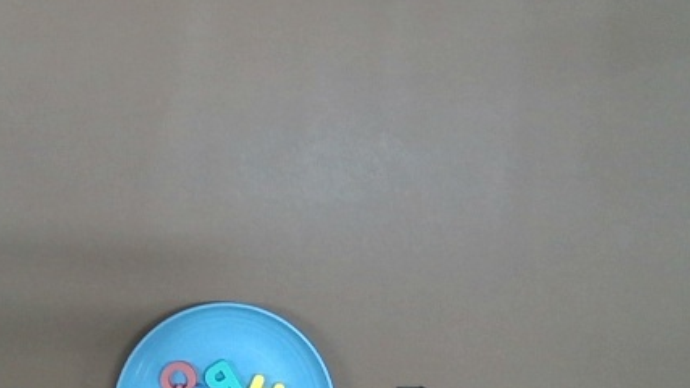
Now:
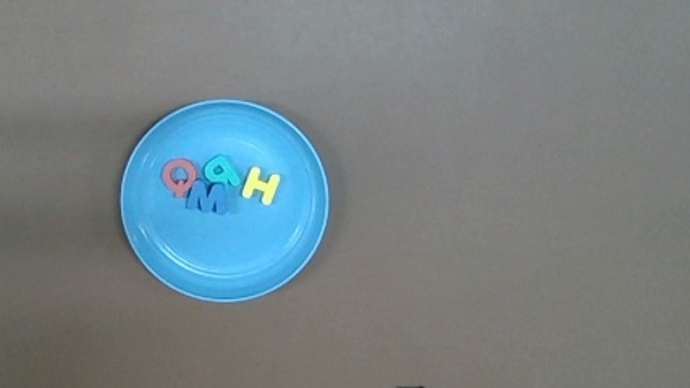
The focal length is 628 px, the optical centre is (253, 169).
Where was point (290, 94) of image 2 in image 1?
[298, 299]
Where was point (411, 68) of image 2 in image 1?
[422, 278]
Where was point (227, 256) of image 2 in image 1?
out of view
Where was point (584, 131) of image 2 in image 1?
[601, 352]
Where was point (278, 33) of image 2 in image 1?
[289, 236]
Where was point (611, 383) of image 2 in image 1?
out of view
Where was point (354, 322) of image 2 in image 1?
out of view
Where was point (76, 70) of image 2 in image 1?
[81, 262]
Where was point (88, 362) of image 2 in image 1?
out of view
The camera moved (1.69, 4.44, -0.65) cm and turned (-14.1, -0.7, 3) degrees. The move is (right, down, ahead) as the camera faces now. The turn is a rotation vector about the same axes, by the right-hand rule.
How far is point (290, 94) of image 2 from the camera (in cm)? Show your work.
Same point in image 1: (298, 299)
Lens distortion: small
Without the rotation = (298, 299) rotated by (14.1, 0.7, -3) degrees = (307, 140)
Shift in y = 140 - 94 = 46 px
Pixels from centre = 140 - 169 = -29 px
Depth = (focal length * move down - pixels from centre * move ahead) / shift = (628 * 4.44 - (-29) * (-0.65)) / 46 = (2788.32 - 18.85) / 46 = 2769.47 / 46 = 60.2 cm
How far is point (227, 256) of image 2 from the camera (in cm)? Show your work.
Same point in image 1: out of view, so can't triangulate
Depth ≈ 62.2 cm
